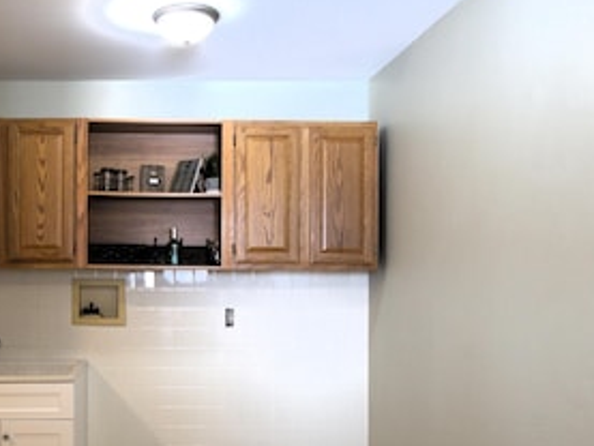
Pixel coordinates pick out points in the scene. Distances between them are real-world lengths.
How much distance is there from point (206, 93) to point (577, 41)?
2.21 m

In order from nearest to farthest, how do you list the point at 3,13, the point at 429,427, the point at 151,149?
1. the point at 3,13
2. the point at 429,427
3. the point at 151,149

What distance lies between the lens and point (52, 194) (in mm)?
3291

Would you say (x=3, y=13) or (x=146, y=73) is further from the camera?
(x=146, y=73)

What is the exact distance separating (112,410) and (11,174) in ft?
5.11

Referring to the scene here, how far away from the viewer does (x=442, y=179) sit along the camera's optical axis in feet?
10.2

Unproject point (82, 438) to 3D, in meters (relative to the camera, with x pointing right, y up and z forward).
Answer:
(-1.25, -1.26, 3.34)

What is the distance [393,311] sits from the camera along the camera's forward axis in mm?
3637

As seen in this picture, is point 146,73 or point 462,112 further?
point 146,73

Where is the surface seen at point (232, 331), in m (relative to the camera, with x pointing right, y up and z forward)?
(-0.42, -0.68, 3.80)

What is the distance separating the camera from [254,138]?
11.7 ft

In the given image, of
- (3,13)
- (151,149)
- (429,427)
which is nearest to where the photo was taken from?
(3,13)

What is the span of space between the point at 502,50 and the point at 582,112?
1.84 feet

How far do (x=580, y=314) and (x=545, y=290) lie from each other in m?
0.19

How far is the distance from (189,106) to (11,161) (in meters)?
1.15

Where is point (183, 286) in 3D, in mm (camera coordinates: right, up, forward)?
(-728, -400, 3758)

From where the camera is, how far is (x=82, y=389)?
11.2 ft

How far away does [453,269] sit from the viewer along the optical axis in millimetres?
2962

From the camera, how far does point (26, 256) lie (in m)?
3.24

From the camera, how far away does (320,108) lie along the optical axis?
401 cm

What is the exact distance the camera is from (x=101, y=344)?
11.9ft

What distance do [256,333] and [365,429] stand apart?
0.92 m

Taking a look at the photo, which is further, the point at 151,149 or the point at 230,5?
the point at 151,149
